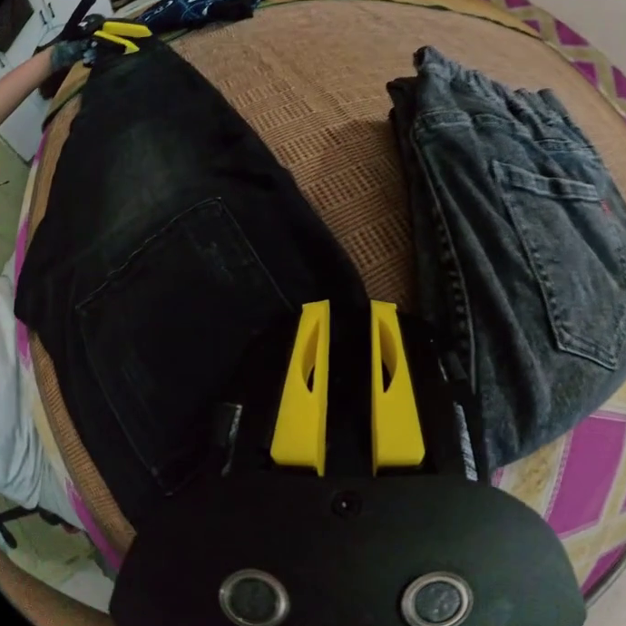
The depth at the spot at (454, 308) is 6 inches.
The depth at the spot at (348, 499) is 2 inches.
Relative to the camera, the spot at (290, 244) sits at a depth of 8 inches.
The spot at (232, 233) lies at roughly 8 inches from the camera.
The camera is separated from the spot at (213, 357) by 7 inches.
